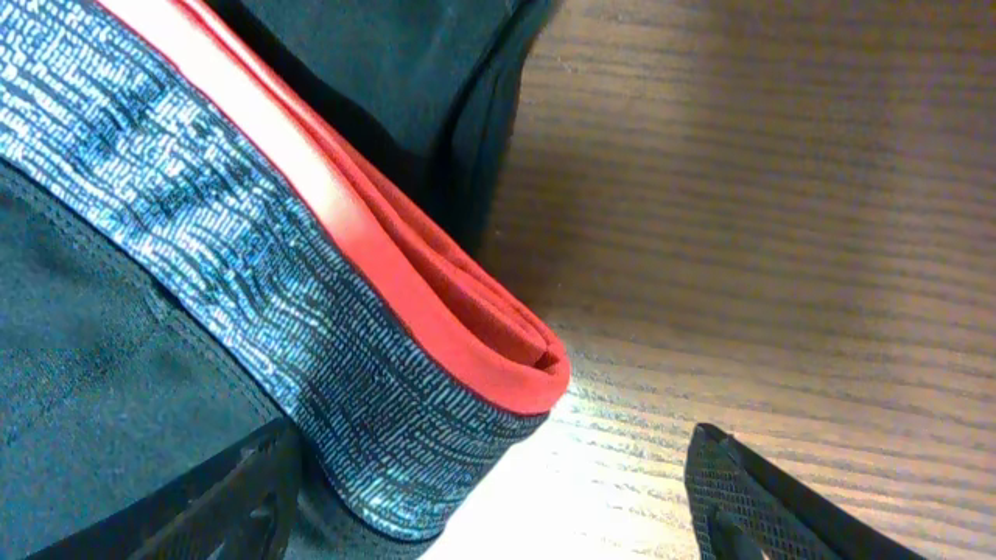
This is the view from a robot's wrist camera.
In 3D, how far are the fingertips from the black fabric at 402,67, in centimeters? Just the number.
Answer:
8.6
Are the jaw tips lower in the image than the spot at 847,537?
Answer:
no
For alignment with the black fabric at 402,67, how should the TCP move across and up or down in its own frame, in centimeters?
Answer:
left by 2.0 and up by 6.7
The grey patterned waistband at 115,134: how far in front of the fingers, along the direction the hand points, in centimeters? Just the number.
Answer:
2.3
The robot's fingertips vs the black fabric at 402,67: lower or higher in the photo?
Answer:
lower
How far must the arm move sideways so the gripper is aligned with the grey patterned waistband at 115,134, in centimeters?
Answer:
left by 7.0
